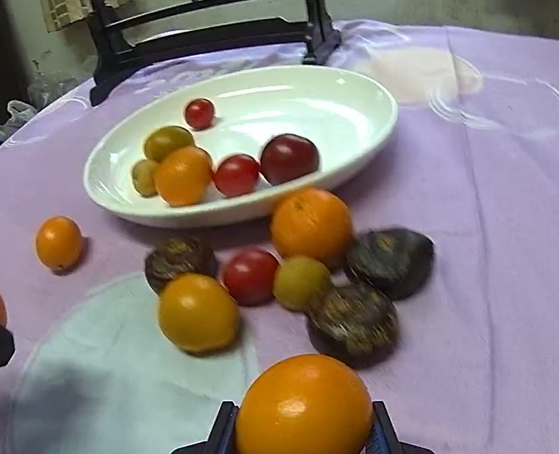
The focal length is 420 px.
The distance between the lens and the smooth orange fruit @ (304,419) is 3.6 in.
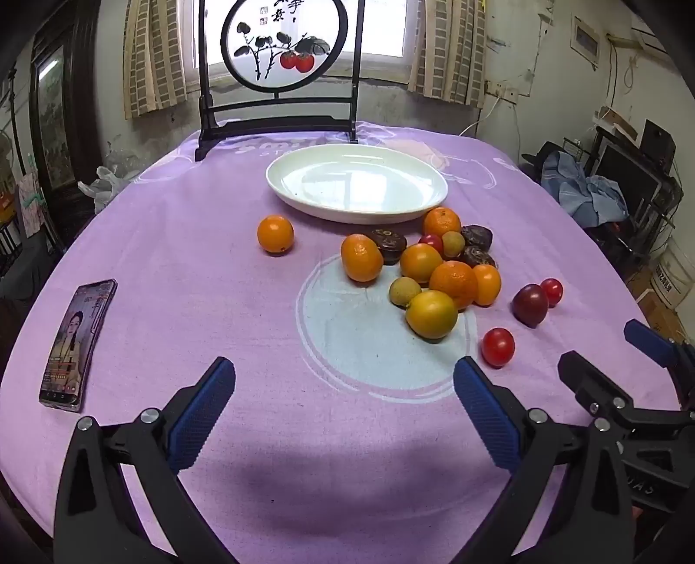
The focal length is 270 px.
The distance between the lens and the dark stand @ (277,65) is 16.1 in.
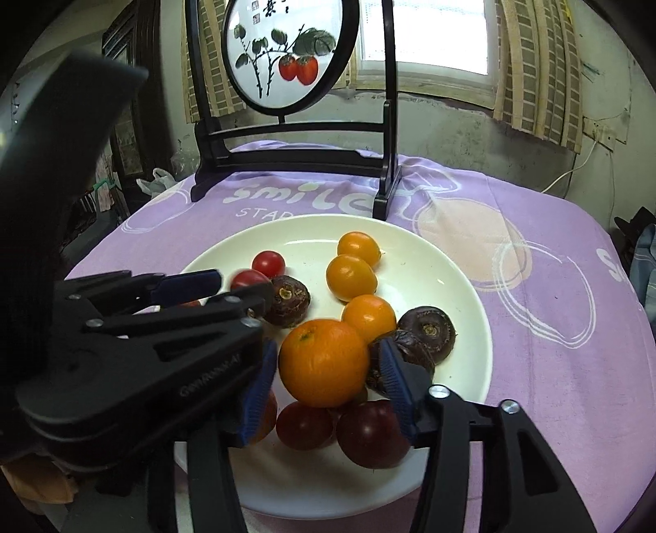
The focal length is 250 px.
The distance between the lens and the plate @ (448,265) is 7.6 in.
